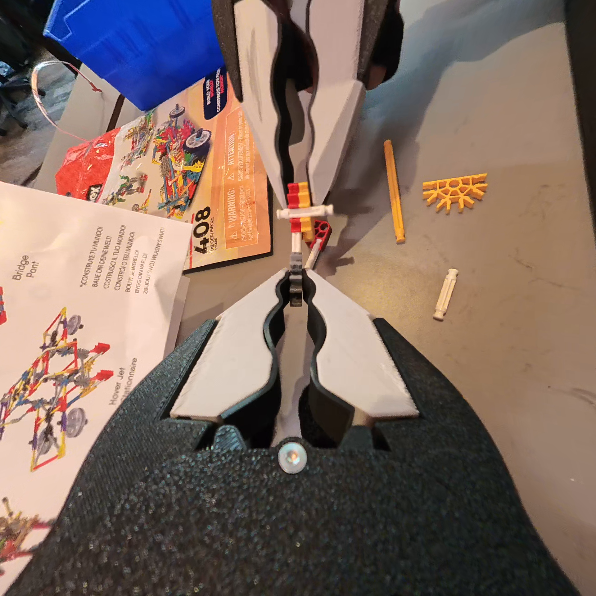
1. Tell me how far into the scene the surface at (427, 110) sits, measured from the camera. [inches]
roughly 7.7 inches
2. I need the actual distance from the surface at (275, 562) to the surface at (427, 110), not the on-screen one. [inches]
roughly 10.5 inches
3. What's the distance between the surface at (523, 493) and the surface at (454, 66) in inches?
roughly 11.4 inches
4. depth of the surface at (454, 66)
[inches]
roughly 7.7 inches
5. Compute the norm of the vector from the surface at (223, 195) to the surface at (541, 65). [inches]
roughly 10.0 inches
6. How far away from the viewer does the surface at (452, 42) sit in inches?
roughly 7.9 inches
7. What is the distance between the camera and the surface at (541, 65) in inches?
roughly 6.8 inches
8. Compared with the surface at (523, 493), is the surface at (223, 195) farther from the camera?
yep
